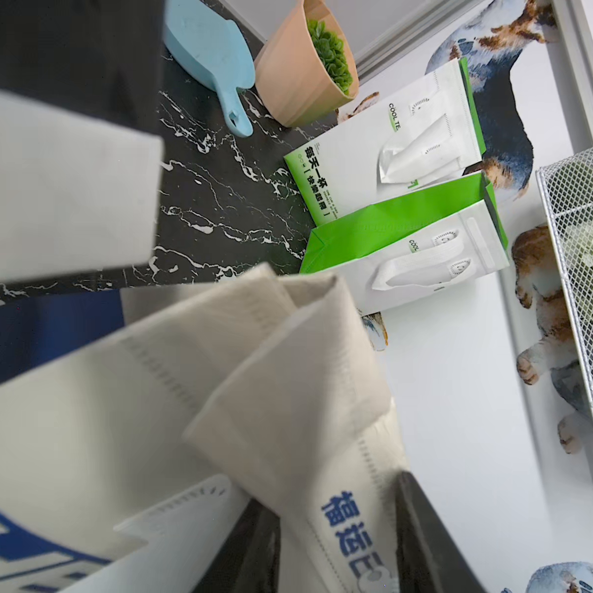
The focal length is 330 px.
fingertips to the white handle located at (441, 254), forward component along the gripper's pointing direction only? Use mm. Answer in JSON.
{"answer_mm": 313}
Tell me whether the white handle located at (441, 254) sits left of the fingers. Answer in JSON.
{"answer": false}
